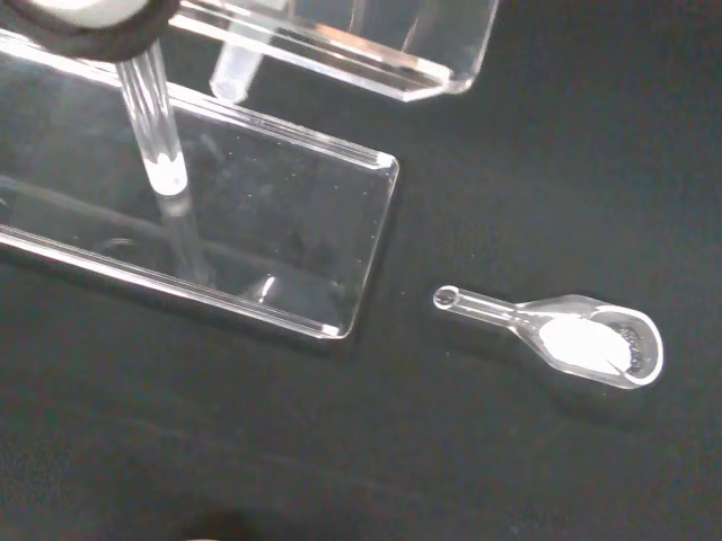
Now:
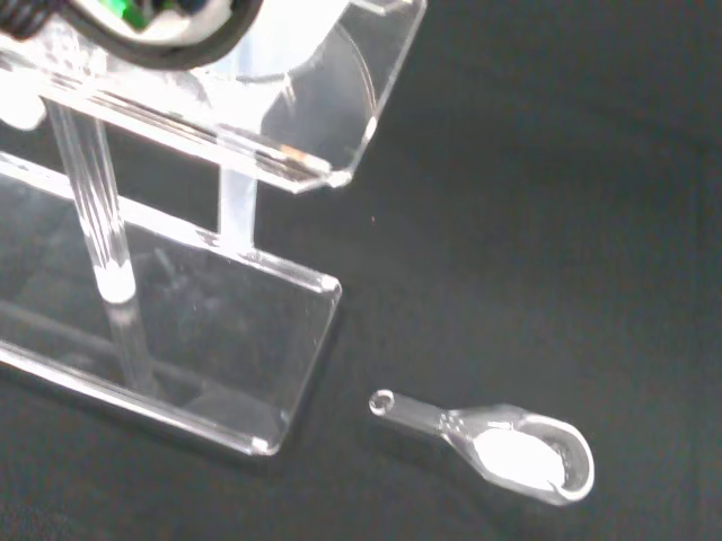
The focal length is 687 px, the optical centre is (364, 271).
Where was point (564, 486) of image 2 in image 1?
[631, 370]
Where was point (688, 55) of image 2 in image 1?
out of view
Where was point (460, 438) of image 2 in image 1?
[528, 330]
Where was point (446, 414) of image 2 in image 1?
[513, 307]
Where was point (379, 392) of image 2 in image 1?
[443, 287]
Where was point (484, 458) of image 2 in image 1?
[550, 347]
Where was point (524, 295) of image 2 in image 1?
[589, 174]
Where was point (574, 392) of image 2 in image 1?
[642, 276]
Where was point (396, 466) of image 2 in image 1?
[462, 359]
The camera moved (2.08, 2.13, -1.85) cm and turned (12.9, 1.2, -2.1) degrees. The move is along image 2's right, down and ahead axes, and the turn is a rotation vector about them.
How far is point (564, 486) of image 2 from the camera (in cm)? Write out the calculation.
Same point in image 1: (631, 370)
Lens distortion: small
Without the rotation = (631, 370) rotated by (-12.9, -1.2, 2.1) degrees = (624, 545)
Parallax in x = 624 - 564 = 60 px
Pixels from centre = 624 - 364 = 260 px
Depth = (focal length * move right - pixels from centre * move ahead) / parallax = (687 * 2.08 - 260 * (-1.85)) / 60 = (1428.96 - (-481)) / 60 = 1909.96 / 60 = 31.8 cm
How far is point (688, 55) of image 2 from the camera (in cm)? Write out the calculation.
Same point in image 1: out of view, so can't triangulate
Depth by eye ≈ 50.9 cm
